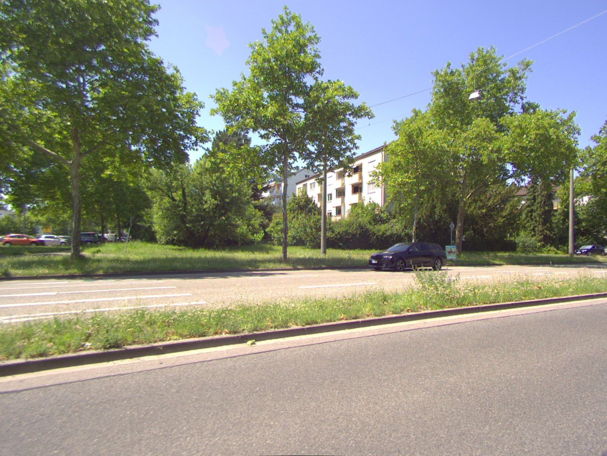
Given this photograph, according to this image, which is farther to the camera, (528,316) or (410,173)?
(410,173)

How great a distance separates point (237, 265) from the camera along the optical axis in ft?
57.3

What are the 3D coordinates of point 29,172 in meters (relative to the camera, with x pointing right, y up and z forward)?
(-24.35, 4.75, 33.23)

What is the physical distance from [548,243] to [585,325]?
56.1 metres

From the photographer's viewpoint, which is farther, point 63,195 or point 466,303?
point 63,195

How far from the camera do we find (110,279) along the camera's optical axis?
11.4 metres

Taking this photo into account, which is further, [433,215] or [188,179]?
[433,215]

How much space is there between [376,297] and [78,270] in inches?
481

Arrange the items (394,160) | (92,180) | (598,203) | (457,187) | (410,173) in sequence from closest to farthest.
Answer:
(410,173) → (394,160) → (457,187) → (598,203) → (92,180)

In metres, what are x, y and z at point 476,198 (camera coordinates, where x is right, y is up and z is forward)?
(20.41, 3.33, 44.06)

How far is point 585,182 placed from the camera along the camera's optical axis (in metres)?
39.0

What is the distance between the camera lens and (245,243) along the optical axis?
36.9 metres

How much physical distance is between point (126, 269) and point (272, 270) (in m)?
5.87

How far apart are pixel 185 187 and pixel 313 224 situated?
13795 millimetres

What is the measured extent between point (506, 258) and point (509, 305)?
75.1 ft

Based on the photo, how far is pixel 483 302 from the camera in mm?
7564

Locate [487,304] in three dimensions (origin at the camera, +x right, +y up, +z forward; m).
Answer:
(3.73, -1.50, 7.58)

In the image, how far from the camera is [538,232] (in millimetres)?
53452

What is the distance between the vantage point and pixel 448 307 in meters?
6.97

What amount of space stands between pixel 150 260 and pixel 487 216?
1631 inches

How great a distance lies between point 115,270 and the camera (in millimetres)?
14810

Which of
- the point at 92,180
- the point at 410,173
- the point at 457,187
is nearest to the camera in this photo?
the point at 410,173

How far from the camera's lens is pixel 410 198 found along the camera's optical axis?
29.2 meters
